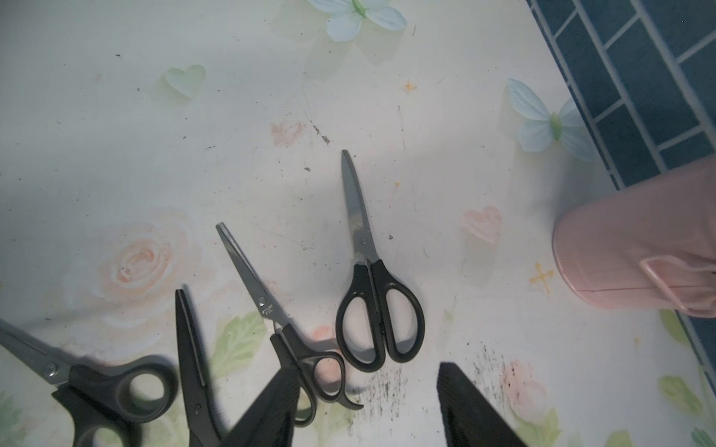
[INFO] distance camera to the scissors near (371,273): 0.20 m
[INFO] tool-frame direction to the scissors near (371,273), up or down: down
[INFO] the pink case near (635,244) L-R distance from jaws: 0.19 m to the right
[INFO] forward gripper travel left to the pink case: 0.09 m
